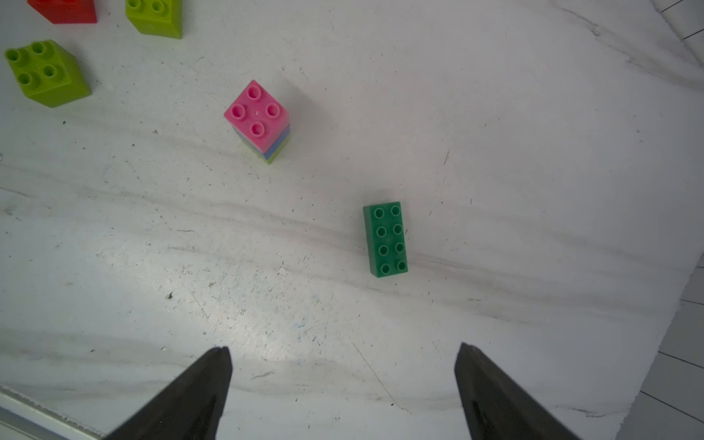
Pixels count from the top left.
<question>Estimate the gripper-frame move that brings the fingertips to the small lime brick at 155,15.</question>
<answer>left 14.8 centimeters / up 13.6 centimeters / forward 17.4 centimeters</answer>
